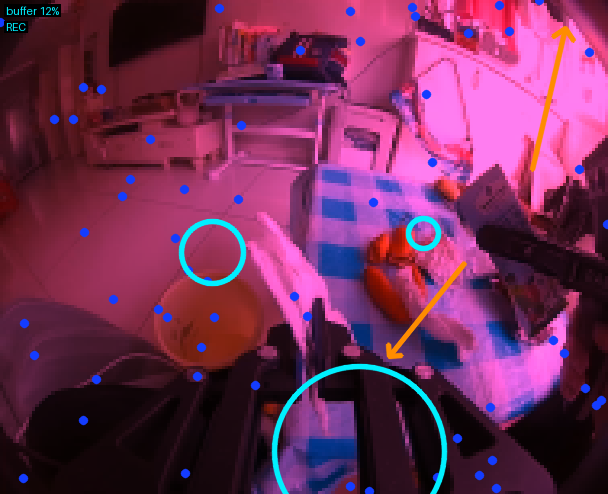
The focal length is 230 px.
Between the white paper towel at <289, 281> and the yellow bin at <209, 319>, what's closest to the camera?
The white paper towel is nearer the lens.
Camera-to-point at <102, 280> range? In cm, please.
Maybe 68 cm.
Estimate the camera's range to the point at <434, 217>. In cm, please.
Approximately 38 cm.
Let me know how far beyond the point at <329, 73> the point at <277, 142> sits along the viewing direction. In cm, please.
The point at <277, 142> is farther by 70 cm.
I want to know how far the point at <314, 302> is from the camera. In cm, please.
I'd say 11 cm.
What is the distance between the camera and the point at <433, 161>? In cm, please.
About 108 cm from the camera.
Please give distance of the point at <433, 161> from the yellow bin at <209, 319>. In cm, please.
Somewhere around 128 cm.
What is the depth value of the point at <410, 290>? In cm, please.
I'd estimate 21 cm.
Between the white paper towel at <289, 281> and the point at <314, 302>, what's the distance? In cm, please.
Close to 2 cm.
